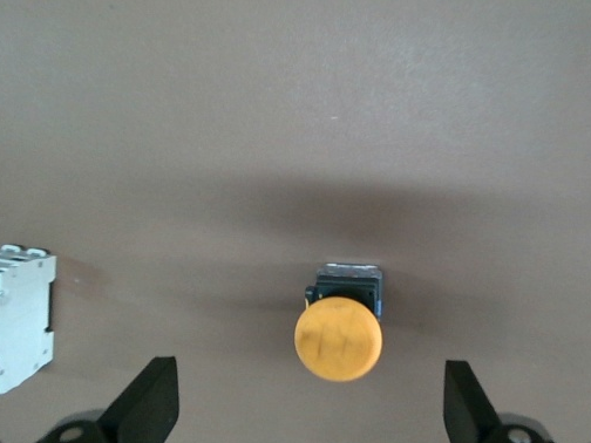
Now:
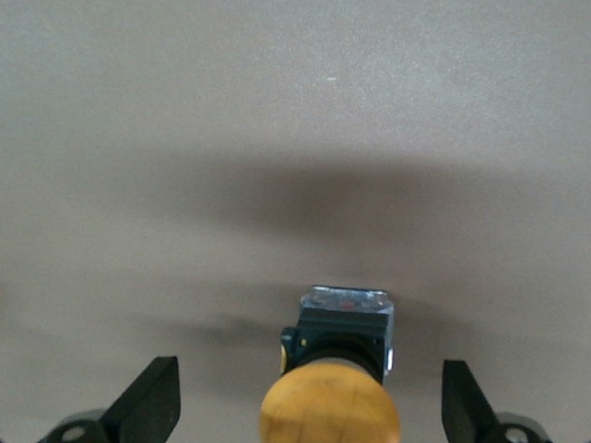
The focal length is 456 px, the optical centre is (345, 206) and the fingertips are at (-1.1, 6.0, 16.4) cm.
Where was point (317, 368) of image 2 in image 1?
[329, 300]
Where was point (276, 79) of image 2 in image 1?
[295, 118]
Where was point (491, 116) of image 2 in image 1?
[446, 140]
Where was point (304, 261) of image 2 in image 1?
[317, 247]
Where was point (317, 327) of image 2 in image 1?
[329, 286]
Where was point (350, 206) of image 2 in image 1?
[349, 207]
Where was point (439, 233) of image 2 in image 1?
[414, 224]
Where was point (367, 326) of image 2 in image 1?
[363, 284]
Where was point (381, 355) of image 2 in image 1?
[373, 302]
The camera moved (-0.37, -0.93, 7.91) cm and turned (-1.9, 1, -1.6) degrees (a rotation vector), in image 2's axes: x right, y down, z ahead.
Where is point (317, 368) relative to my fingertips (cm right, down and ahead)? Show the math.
Same point in image 1: (329, 300)
Lens distortion: small
Without the rotation = (329, 300) rotated by (1.9, -1, 1.6) degrees = (319, 284)
Disparity in y = 284 − 368 = -84 px
Pixels from centre = 284 − 206 = 78 px
Depth = (focal length × move down − pixels from centre × move ahead) / disparity = (456 × (-0.93) − 78 × 7.91) / (-84) = (-424.08 − 616.98) / (-84) = -1041.06 / (-84) = 12.4 cm
Right of the camera = (x − centre x) × depth / focal length = (317 − 345) × 12.4 / 456 = -0.8 cm
Down from the camera = (y − centre y) × depth / focal length = (368 − 206) × 12.4 / 456 = 4.4 cm
Offset = (right, down, depth) − fingertips = (-0.8, 4.4, 12.4) − (-1.1, 6.0, 16.4) = (0.3, -1.6, -4.0) cm
Between the fingers? no
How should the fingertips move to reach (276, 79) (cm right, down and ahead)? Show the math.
Same point in image 1: (295, 118)
Lens distortion: small
Without the rotation = (295, 118) rotated by (1.9, -1, 1.6) degrees = (289, 101)
Disparity in y = 101 − 79 = 22 px
Pixels from centre = 101 − 206 = -105 px
Depth = (focal length × move down − pixels from centre × move ahead) / disparity = (456 × (-0.93) − (-105) × 7.91) / 22 = (-424.08 − (-830.55)) / 22 = 406.47 / 22 = 18.5 cm
Right of the camera = (x − centre x) × depth / focal length = (276 − 345) × 18.5 / 456 = -2.8 cm
Down from the camera = (y − centre y) × depth / focal length = (79 − 206) × 18.5 / 456 = -5.2 cm
Offset = (right, down, depth) − fingertips = (-2.8, -5.2, 18.5) − (-1.1, 6.0, 16.4) = (-1.7, -11.2, 2.1) cm
Between the fingers? no
